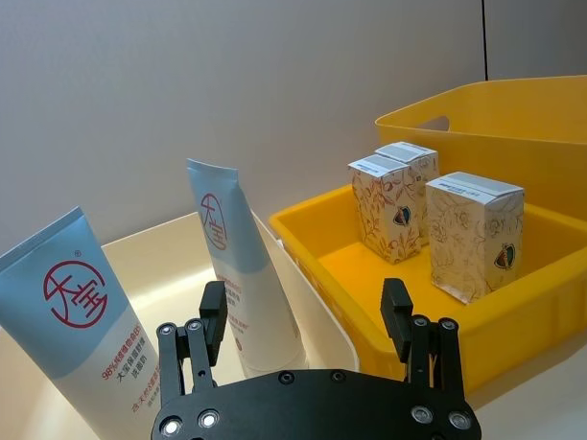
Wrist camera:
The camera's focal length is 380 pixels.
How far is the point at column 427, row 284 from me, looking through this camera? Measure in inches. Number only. 13.8
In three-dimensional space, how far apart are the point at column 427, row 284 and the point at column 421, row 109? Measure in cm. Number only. 27.2
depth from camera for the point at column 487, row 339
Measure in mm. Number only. 221
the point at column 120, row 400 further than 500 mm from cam No
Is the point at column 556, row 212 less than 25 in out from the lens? Yes
